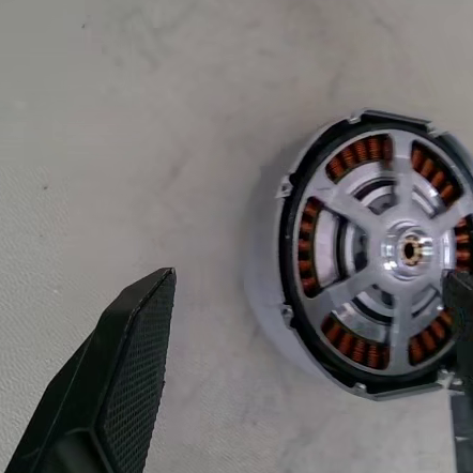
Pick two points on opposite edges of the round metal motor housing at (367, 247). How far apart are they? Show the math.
True size ~ 9.0 cm
Opposite edges: (303, 369), (432, 128)
Size in the image = sqrt((432 - 303)**2 + (369 - 128)**2) = 273 px
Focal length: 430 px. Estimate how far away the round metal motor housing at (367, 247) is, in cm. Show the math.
Distance = focal length * true size / size in the image = 430 * 9.0 / 273 = 14.2 cm
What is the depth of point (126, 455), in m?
0.067
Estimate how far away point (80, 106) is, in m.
0.124
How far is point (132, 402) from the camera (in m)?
0.071
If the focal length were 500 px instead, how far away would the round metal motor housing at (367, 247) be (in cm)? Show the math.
Distance = focal length * true size / size in the image = 500 * 9.0 / 273 = 16.5 cm
